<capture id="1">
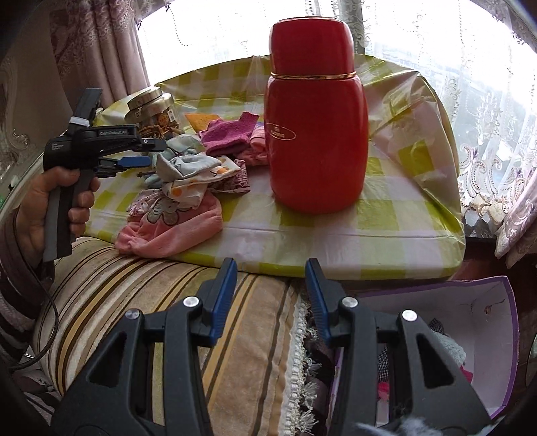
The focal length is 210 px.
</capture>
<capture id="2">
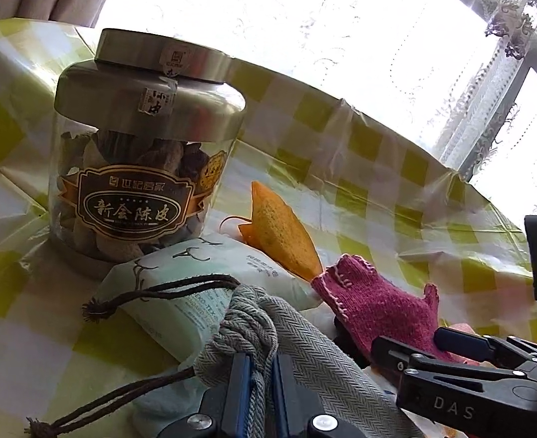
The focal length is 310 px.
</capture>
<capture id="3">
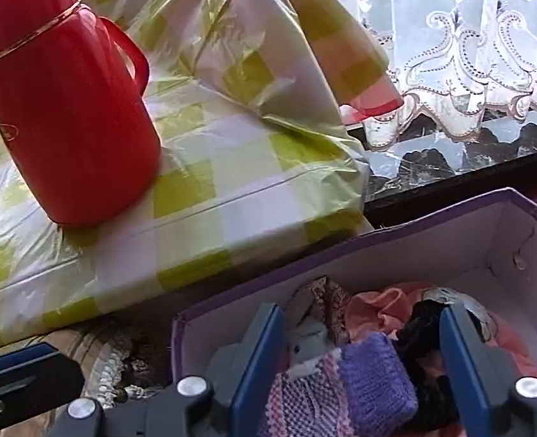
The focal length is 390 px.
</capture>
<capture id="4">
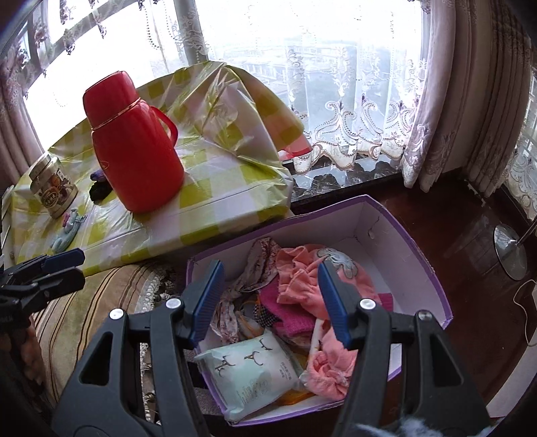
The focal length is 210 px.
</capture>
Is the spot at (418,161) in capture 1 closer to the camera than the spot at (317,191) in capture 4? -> Yes.
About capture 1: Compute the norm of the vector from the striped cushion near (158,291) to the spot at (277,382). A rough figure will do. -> 144 mm.
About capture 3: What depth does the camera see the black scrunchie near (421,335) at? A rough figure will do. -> 241 mm.
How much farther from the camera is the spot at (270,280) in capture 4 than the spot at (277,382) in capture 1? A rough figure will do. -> 183 mm.
